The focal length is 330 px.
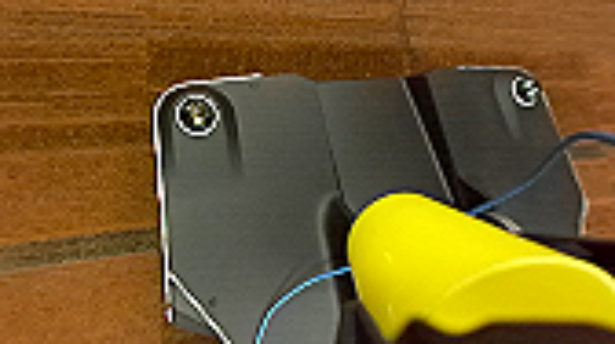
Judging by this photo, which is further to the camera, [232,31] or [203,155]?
[232,31]

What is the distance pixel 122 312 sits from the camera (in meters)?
0.62

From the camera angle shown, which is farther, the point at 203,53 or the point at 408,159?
the point at 203,53

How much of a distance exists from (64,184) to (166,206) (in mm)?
378

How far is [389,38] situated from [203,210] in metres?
0.70

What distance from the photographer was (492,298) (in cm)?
13.9

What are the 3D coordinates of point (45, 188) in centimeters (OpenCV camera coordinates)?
(-49.6, 3.1, 62.8)

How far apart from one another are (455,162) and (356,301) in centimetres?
44.7

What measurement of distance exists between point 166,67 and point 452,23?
75.5cm

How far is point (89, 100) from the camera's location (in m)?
0.67

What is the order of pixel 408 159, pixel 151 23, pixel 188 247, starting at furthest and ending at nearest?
pixel 151 23 → pixel 408 159 → pixel 188 247

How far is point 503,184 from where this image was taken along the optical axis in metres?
0.52

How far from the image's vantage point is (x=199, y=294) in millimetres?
382

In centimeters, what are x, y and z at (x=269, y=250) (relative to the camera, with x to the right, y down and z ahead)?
(-4.7, 9.7, 40.8)

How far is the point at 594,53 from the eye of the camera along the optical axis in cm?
102.7

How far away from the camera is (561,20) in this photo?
1.01 metres

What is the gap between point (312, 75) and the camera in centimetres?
80.0

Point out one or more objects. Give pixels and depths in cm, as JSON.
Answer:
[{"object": "yellow bowl", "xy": [477, 265], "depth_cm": 13.4}]
